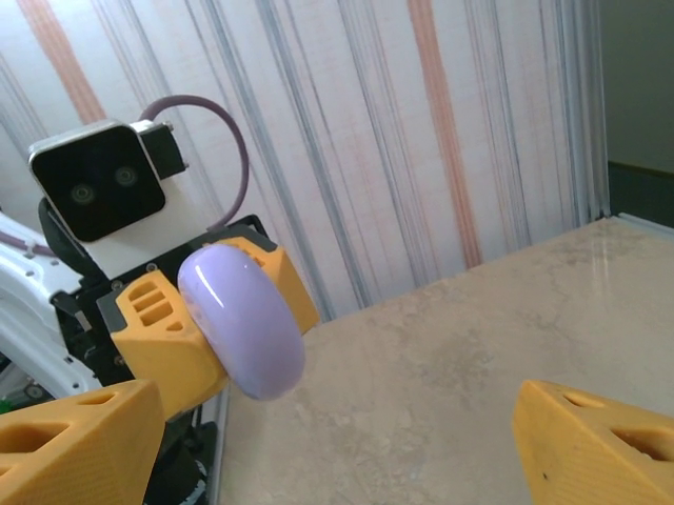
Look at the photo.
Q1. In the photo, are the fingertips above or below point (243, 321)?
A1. Below.

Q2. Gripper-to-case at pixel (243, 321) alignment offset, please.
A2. Left: 0.025 metres and up: 0.007 metres.

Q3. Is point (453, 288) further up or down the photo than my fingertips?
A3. Up.

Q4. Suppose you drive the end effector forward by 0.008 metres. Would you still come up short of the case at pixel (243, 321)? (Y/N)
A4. Y.

